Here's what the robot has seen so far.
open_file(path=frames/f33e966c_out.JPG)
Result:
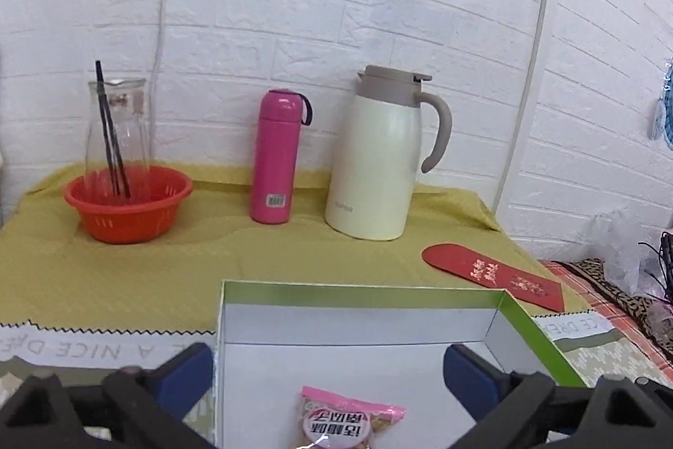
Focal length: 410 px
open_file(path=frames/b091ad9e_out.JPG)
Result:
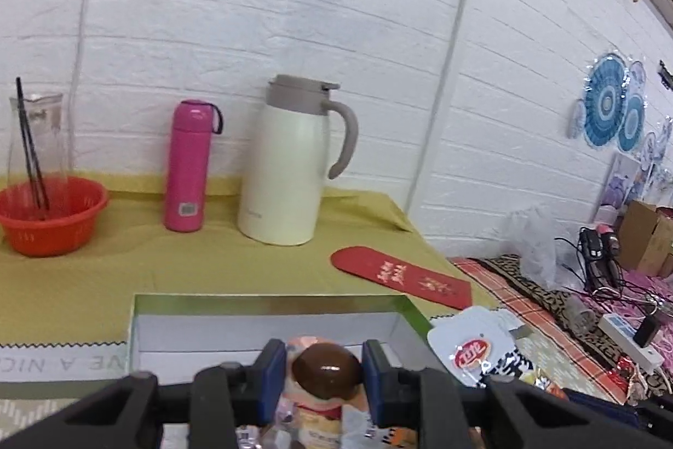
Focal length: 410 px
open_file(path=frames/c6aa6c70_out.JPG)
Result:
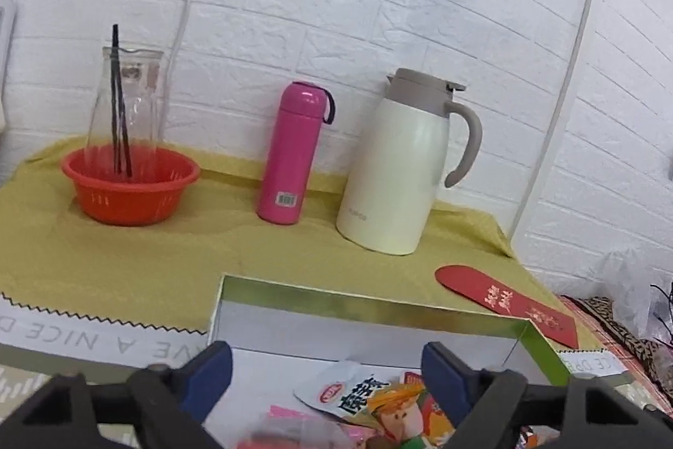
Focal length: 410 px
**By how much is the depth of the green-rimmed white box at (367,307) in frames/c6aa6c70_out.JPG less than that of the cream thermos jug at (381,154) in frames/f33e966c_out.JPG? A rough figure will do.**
26 centimetres

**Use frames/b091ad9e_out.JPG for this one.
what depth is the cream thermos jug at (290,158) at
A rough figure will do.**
about 60 centimetres

